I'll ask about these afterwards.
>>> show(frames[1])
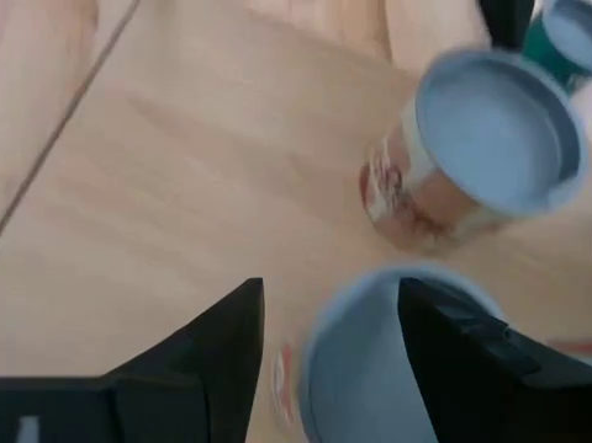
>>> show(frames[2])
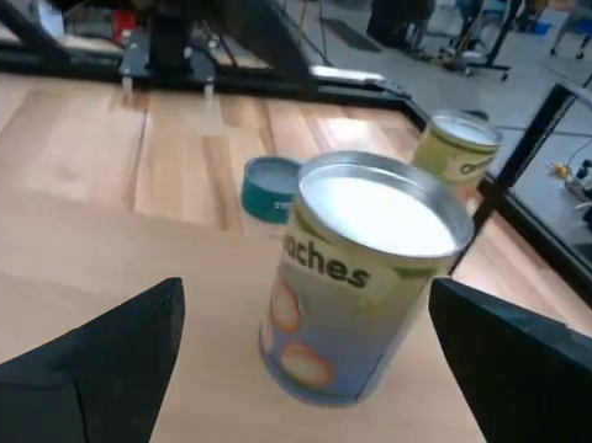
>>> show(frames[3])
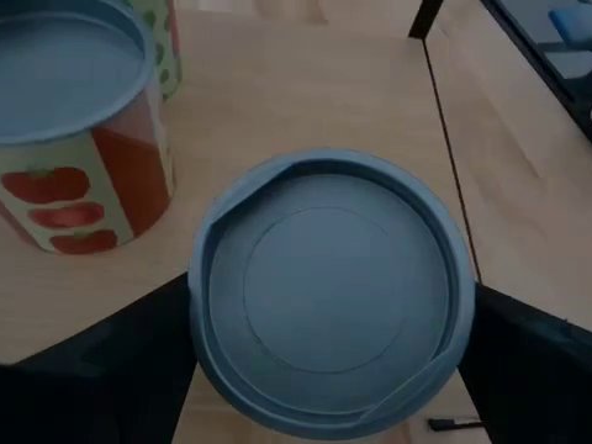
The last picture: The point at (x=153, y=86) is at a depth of 0.109 m.
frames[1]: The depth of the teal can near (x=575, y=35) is 0.270 m.
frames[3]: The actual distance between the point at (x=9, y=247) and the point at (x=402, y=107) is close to 0.178 m.
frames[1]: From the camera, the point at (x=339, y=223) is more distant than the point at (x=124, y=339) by 0.031 m.
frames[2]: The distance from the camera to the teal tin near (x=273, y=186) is 0.360 m.
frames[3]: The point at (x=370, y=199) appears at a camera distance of 0.095 m.
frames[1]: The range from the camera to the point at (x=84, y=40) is 0.223 m.
